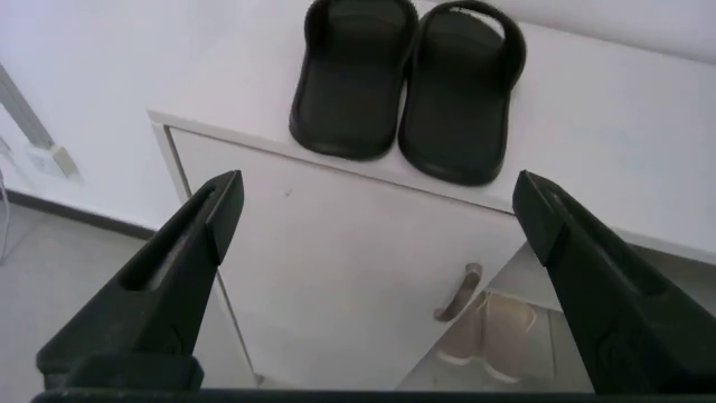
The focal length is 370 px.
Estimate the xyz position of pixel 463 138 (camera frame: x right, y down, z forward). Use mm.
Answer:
(74, -43, 253)

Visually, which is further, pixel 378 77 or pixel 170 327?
pixel 378 77

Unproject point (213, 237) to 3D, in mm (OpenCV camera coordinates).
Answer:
(-39, 10, 99)

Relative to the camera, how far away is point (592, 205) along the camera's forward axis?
9.81 inches

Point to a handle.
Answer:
(458, 293)

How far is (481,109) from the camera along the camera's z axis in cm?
27.0

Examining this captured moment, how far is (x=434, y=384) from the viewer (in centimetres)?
68.0

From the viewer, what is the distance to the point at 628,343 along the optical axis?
7.2 cm

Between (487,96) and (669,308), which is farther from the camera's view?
(487,96)

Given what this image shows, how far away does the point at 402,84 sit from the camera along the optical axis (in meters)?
0.29

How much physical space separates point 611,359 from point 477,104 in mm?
224

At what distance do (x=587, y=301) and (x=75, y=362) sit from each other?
104 millimetres

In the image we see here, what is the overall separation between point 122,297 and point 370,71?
25.0cm

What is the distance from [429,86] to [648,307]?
0.23 meters

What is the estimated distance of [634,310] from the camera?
0.07 m

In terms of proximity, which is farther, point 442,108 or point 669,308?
point 442,108

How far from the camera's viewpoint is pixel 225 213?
0.11 metres

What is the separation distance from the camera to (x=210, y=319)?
845 millimetres
